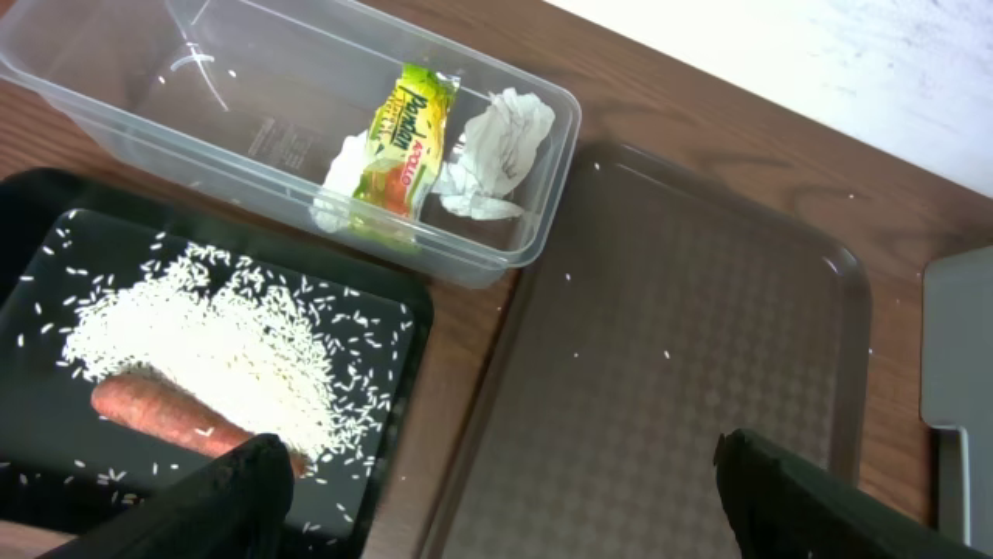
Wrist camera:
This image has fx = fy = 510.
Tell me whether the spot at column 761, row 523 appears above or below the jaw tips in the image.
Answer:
Below.
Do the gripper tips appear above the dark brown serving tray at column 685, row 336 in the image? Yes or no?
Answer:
No.
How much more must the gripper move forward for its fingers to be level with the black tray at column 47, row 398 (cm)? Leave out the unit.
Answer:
17.1
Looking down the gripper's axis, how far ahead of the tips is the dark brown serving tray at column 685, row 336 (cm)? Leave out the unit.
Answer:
27.5
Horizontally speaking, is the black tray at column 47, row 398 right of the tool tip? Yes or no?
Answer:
No.
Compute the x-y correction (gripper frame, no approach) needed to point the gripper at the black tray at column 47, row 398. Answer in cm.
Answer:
left by 27.7; down by 12.7
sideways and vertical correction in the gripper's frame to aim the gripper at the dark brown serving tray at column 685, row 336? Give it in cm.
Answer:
right by 14.9; down by 14.7
